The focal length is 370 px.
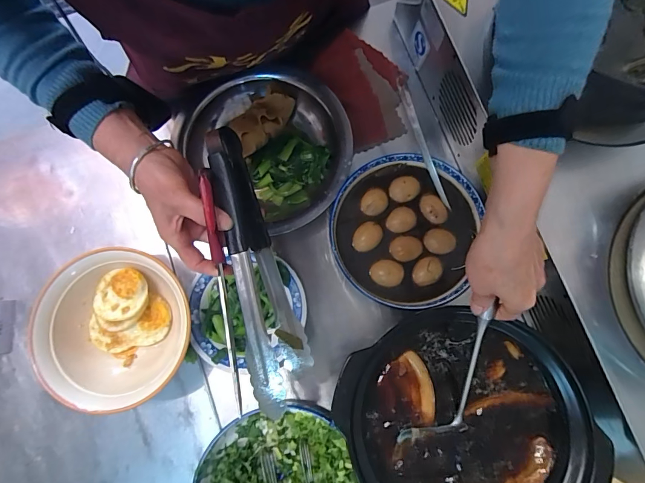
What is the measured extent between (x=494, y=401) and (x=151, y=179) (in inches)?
19.55

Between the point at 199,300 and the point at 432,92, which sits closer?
the point at 199,300

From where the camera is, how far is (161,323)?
1.722ft

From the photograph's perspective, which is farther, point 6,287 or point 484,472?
point 6,287

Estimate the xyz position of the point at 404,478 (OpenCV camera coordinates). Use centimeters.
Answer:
(10.5, 30.3, 47.4)

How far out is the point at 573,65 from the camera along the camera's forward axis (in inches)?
10.74

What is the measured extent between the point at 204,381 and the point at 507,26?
1.866 feet

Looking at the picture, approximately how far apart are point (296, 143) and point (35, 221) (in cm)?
44.2

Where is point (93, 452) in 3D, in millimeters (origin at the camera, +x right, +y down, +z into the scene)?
(-334, 308, 536)

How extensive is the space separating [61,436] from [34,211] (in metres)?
0.350

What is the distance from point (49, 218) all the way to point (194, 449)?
1.411 ft

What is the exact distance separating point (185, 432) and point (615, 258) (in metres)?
0.622

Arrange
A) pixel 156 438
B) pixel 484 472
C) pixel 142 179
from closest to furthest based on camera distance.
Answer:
pixel 142 179 → pixel 484 472 → pixel 156 438

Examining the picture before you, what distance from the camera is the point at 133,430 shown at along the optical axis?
1.772 feet

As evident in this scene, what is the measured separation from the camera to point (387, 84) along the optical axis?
604 mm

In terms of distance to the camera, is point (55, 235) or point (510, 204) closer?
point (510, 204)

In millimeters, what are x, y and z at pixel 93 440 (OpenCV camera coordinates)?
(-336, 291, 538)

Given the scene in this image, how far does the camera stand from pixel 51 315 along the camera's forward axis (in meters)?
0.491

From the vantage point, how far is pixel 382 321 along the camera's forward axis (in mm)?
556

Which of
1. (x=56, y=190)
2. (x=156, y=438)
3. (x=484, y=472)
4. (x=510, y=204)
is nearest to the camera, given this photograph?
(x=510, y=204)

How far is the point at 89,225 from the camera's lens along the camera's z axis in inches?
23.28

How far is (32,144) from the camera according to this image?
1.959ft

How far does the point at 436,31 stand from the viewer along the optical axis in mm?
514
